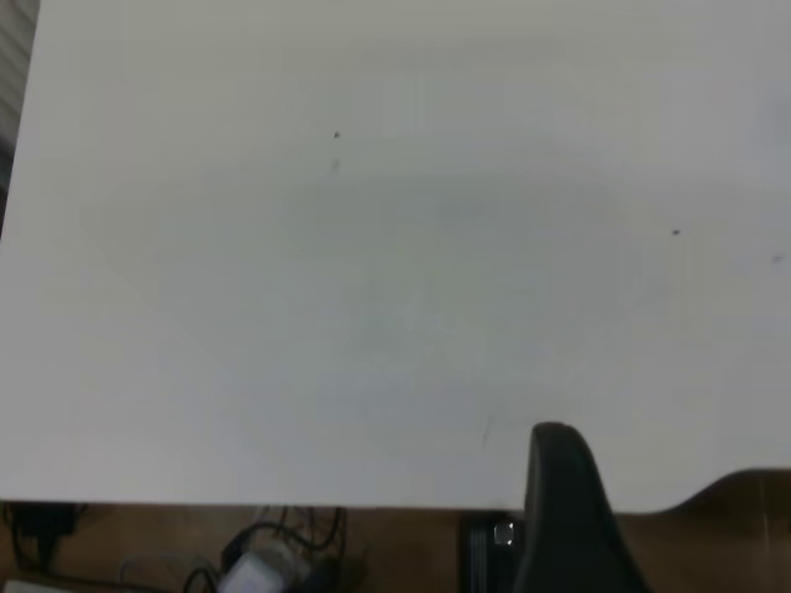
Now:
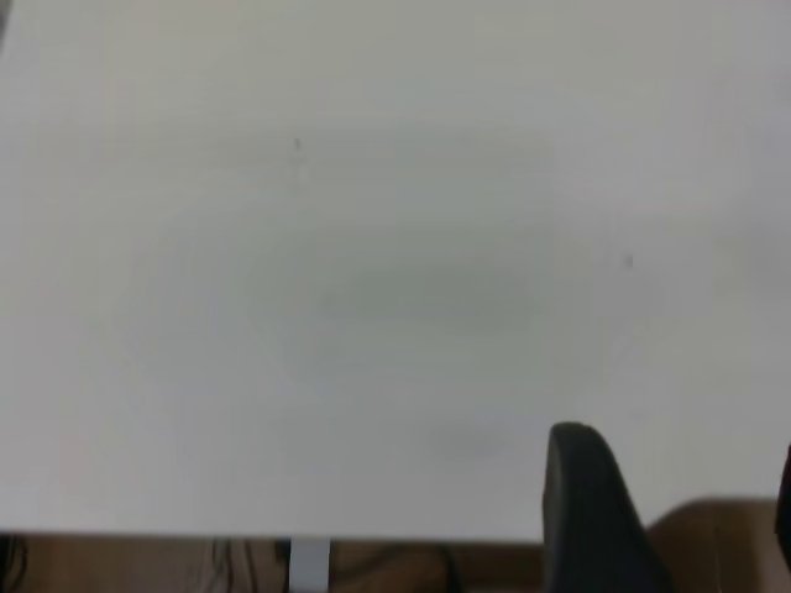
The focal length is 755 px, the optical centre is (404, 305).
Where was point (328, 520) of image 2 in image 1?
[378, 497]
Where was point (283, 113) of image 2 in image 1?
[318, 83]
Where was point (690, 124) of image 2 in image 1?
[743, 81]
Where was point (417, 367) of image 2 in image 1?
[460, 346]
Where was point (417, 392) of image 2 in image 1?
[461, 371]
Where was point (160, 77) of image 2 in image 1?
[192, 49]
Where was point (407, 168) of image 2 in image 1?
[446, 139]
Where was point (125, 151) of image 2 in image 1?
[163, 130]
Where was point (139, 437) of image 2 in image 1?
[195, 419]
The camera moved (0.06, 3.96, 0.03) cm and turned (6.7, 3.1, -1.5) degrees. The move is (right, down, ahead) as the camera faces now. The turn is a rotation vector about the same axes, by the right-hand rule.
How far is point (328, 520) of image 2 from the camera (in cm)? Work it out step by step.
Match in image 1: (378, 497)
Lens distortion: small
Without the rotation = (378, 497) rotated by (-6.7, -3.1, 1.5) degrees = (329, 594)
Shift in y = 594 − 520 = 74 px
Pixels from centre = 594 − 305 = 289 px
Depth = (focal length × move down − pixels from centre × move ahead) ÷ shift = (755 × 3.96 − 289 × 0.03) ÷ 74 = (2989.8 − 8.67) ÷ 74 = 2981.13 ÷ 74 = 40.3 cm
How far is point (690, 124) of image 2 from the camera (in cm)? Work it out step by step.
Match in image 1: (743, 81)
Lens distortion: small
Without the rotation = (743, 81) rotated by (-6.7, -3.1, 1.5) degrees = (691, 186)
Shift in y = 186 − 124 = 62 px
Pixels from centre = 186 − 305 = -119 px
Depth = (focal length × move down − pixels from centre × move ahead) ÷ shift = (755 × 3.96 − (-119) × 0.03) ÷ 62 = (2989.8 − (-3.57)) ÷ 62 = 2993.37 ÷ 62 = 48.3 cm
